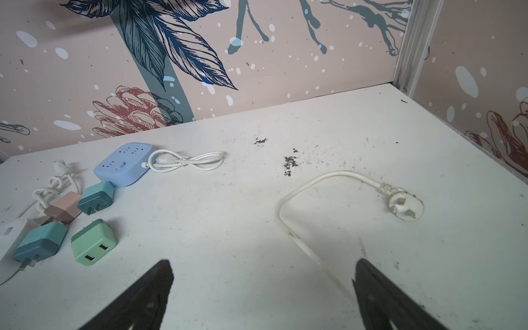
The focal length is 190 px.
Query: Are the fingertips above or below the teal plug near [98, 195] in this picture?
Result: below
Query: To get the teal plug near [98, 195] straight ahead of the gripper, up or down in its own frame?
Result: down
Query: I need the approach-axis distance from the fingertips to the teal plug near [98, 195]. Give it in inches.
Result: approx. 8.0 in
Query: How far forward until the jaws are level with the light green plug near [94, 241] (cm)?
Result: approx. 12.2 cm
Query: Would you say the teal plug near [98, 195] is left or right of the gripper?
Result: left
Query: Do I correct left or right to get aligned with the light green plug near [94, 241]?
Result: left
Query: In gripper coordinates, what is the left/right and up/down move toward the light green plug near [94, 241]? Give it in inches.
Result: left by 9.1 in, then down by 4.7 in
